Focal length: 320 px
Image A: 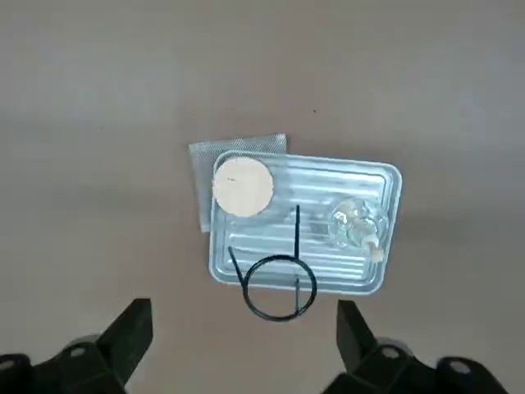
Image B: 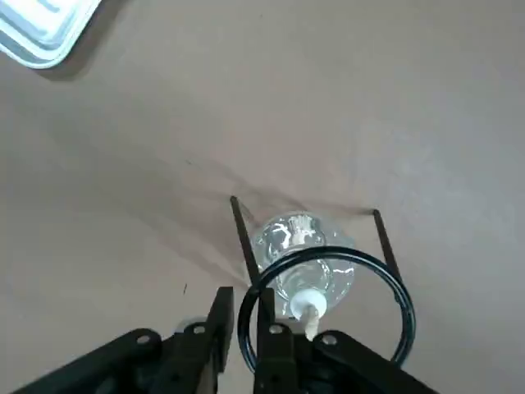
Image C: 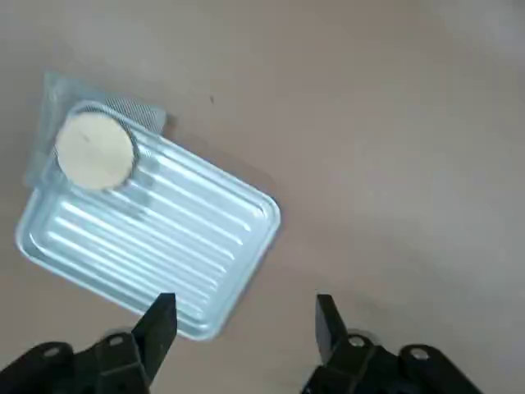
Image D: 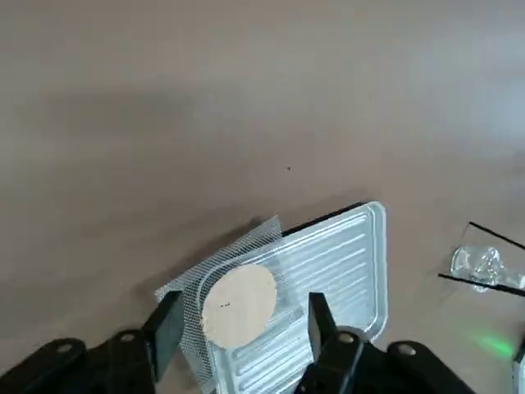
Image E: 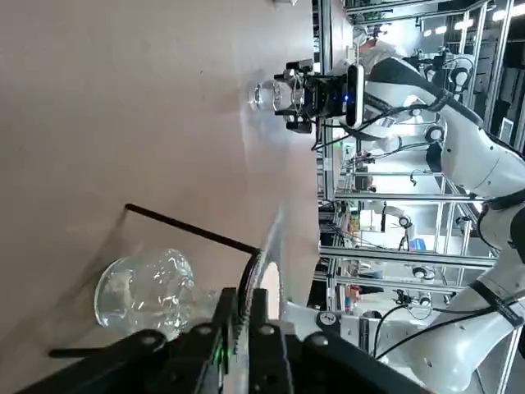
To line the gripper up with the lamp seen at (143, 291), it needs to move 8.3cm left.
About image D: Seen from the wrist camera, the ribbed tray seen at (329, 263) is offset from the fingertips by 8.1cm right.
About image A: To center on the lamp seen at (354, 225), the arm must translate right.
